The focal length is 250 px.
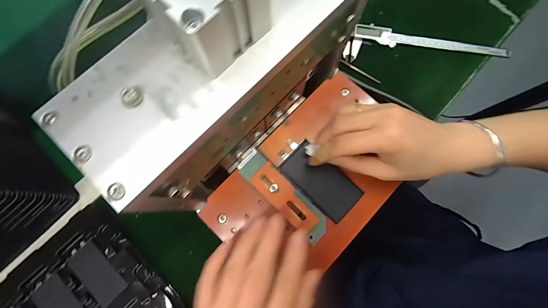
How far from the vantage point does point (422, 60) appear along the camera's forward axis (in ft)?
1.410

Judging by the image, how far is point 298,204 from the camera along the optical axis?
25.3cm

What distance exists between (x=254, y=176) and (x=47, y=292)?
12.99 inches

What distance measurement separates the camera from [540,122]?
0.268 metres

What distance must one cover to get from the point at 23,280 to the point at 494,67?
114.9 centimetres

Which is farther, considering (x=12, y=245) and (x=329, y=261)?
(x=12, y=245)

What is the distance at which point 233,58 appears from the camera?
148mm

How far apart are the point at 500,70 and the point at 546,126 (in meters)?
0.625

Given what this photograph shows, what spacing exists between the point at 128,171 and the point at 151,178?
1.4 cm

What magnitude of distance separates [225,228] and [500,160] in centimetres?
26.6

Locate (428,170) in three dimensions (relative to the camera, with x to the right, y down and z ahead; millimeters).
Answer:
(135, 15, 218)

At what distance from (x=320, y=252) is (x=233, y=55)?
21.2cm

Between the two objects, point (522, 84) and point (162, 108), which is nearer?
point (162, 108)

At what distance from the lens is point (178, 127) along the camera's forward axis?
142 mm

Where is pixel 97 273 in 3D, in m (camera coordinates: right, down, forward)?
(-0.237, 0.160, 0.334)

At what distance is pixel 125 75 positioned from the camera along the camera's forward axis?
0.149m

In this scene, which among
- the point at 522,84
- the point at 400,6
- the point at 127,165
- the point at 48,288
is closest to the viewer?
the point at 127,165

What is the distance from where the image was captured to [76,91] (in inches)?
5.75

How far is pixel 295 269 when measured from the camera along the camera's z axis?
0.652 ft

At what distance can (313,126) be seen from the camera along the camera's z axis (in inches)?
11.08

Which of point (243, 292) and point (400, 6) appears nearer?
point (243, 292)

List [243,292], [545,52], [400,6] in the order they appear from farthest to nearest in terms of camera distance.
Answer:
[545,52] > [400,6] > [243,292]

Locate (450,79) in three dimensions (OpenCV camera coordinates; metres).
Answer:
(0.297, -0.126, 0.420)
